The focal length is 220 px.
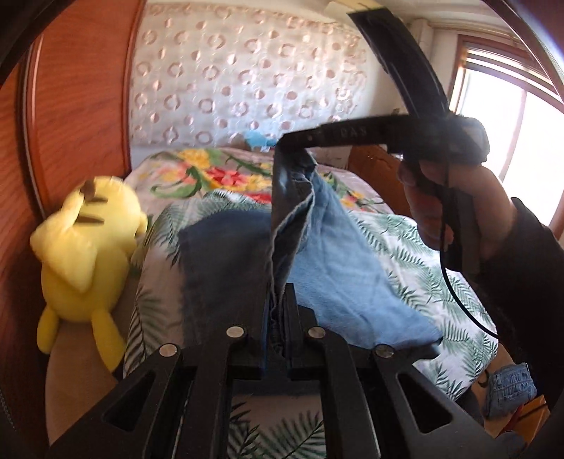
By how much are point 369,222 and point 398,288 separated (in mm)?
202

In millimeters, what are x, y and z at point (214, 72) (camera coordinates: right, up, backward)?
(-541, 1436, -1429)

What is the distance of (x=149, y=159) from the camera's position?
103.4 centimetres

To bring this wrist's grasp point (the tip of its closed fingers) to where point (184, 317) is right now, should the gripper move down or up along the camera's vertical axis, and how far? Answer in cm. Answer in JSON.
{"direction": "down", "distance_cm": 5.8}

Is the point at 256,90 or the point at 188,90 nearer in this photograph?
the point at 188,90

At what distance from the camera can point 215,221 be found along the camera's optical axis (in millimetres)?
277

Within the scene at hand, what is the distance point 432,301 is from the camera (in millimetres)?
322

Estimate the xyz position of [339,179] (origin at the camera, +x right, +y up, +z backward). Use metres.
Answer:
(0.440, 0.407, -1.434)

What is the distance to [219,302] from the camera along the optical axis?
206 millimetres

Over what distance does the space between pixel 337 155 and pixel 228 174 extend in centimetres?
151.5

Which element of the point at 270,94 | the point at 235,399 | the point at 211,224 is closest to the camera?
the point at 235,399

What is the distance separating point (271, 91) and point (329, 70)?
617mm

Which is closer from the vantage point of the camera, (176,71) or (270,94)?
(176,71)

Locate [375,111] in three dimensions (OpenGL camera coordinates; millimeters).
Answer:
(1112, 1419, -1954)

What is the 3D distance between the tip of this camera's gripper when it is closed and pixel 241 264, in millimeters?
115

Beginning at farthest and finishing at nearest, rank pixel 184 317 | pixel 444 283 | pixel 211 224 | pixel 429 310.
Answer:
pixel 444 283
pixel 429 310
pixel 211 224
pixel 184 317

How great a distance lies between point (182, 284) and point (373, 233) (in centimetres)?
40.0

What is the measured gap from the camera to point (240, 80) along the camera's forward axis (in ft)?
5.069

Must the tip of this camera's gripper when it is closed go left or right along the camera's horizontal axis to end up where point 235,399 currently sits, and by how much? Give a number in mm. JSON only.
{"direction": "left", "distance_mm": 40}

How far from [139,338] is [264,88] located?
207.1 centimetres

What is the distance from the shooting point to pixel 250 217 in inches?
11.55

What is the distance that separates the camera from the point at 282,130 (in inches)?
76.89

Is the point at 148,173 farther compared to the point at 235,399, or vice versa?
the point at 148,173

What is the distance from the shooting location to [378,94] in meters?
1.818

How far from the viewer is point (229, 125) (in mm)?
1797

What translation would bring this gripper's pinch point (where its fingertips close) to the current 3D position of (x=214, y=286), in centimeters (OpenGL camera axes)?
(-6.6, -1.6, -8.8)

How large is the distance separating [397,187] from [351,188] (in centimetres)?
61.4
